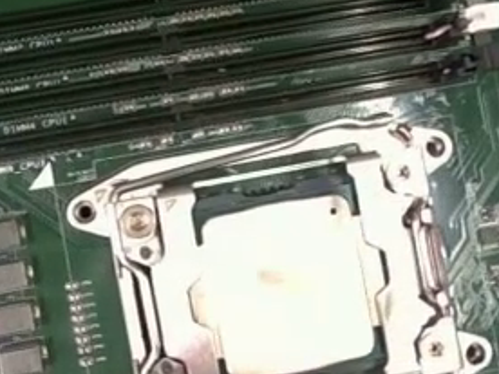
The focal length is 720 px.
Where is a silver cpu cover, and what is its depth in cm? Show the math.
Location: (281, 261)
Endpoints: (125, 313), (442, 255)
Size in the image = √((442 - 125)² + (313 - 255)²) = 322 px
Real size ≈ 8.3 cm
Depth = focal length · real size / size in the image = 720 · 8.3 / 322 = 18.6 cm
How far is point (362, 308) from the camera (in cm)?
18.1
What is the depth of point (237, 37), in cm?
18.7
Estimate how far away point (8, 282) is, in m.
0.173
